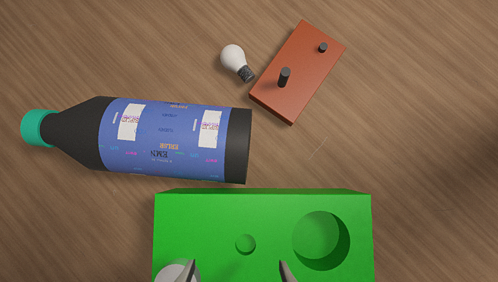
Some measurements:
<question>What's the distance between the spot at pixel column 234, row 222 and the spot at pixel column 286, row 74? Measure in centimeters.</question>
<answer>11.4</answer>
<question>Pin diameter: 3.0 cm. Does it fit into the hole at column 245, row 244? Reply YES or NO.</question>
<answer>NO</answer>
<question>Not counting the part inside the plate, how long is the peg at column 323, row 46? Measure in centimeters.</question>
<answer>0.6</answer>
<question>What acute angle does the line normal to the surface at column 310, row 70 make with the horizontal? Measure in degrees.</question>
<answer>90</answer>
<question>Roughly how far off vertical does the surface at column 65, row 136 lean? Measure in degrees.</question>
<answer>60</answer>
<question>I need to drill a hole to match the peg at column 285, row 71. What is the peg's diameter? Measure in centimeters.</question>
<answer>0.8</answer>
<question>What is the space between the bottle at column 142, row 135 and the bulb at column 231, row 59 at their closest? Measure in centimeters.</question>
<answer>3.0</answer>
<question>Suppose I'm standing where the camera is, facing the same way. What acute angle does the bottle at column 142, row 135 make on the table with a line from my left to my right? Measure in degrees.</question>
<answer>5</answer>
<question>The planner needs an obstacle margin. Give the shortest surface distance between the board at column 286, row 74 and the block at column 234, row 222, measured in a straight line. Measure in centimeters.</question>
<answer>5.5</answer>
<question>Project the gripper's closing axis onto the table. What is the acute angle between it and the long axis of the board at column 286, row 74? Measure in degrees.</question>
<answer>56</answer>
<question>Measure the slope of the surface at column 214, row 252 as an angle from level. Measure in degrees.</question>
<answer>0</answer>
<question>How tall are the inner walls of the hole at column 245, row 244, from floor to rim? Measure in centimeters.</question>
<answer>0.7</answer>
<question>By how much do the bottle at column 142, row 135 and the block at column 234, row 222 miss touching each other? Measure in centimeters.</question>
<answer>0.5</answer>
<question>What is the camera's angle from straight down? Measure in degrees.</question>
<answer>6</answer>
